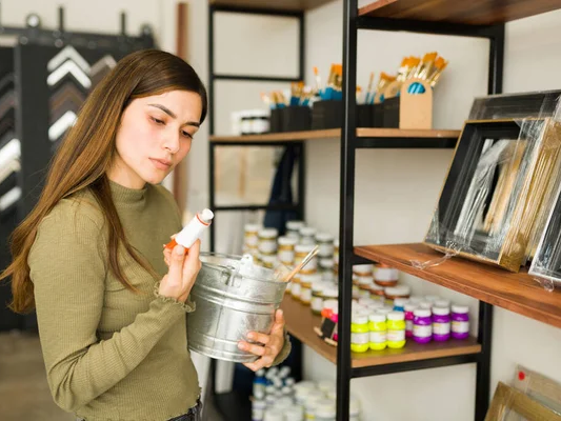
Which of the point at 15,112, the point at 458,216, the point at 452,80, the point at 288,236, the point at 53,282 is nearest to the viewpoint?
the point at 53,282

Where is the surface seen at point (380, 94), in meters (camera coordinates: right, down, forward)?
(0.29, -0.34, 1.76)

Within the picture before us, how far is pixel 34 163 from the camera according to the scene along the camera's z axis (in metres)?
4.23

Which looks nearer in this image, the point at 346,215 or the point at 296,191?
the point at 346,215

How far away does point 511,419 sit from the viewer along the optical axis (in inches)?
59.7

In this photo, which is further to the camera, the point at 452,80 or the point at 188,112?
the point at 452,80

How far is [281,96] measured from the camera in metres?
2.33

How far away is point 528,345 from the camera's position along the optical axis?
5.17ft

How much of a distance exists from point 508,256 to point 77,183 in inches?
34.2

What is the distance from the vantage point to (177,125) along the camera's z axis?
120 centimetres

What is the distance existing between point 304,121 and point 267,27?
3.91ft

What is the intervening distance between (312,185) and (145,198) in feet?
4.78

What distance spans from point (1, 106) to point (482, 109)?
3.73m

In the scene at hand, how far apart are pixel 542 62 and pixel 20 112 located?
3.65 m

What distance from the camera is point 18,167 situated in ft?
14.2

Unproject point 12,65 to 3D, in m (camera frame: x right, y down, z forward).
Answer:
(-1.89, -1.02, 4.24)

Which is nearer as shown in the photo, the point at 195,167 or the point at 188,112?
the point at 188,112

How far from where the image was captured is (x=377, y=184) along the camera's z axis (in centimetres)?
220

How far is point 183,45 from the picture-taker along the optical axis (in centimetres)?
447

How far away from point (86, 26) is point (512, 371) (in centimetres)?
399

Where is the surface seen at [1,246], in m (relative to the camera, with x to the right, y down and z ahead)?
(-1.99, 0.26, 4.30)

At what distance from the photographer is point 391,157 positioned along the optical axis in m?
2.12

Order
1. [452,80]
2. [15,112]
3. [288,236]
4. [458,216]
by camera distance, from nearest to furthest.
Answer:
[458,216]
[452,80]
[288,236]
[15,112]
